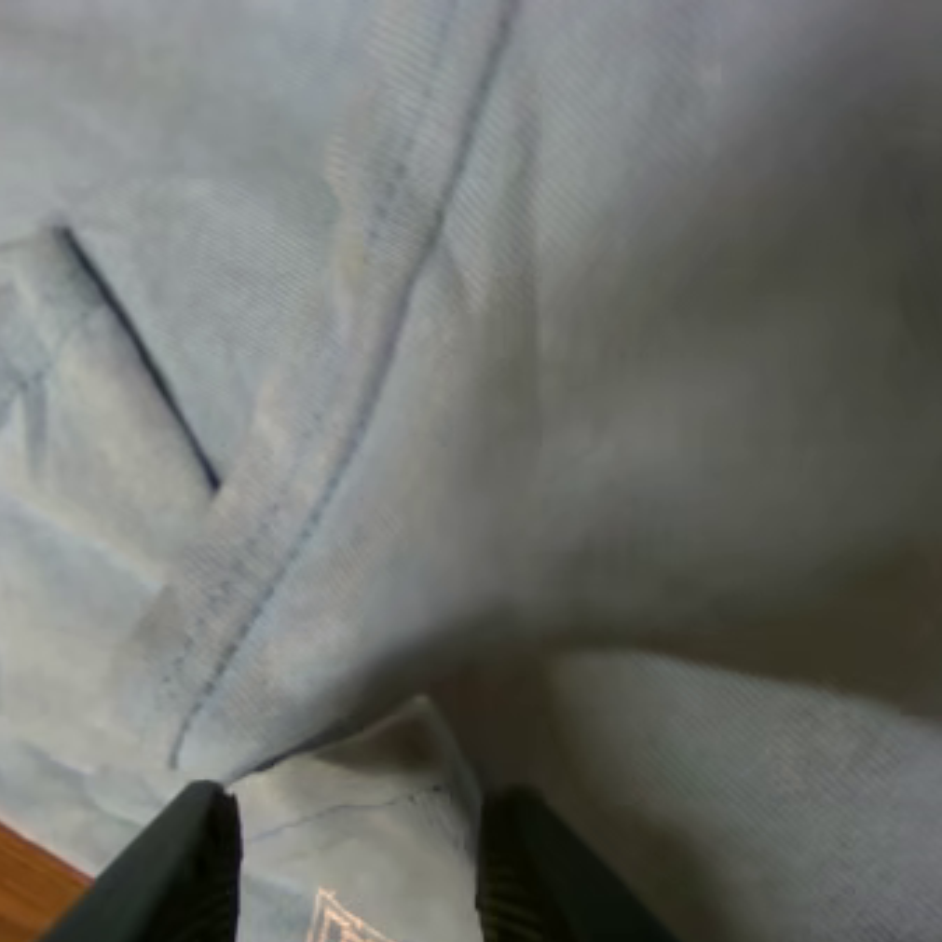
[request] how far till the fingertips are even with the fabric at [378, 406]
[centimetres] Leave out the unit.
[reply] 5.4
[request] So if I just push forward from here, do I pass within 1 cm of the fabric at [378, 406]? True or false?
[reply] false
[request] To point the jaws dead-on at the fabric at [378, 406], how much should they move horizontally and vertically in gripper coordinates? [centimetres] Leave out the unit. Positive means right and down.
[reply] [0.3, -2.9]
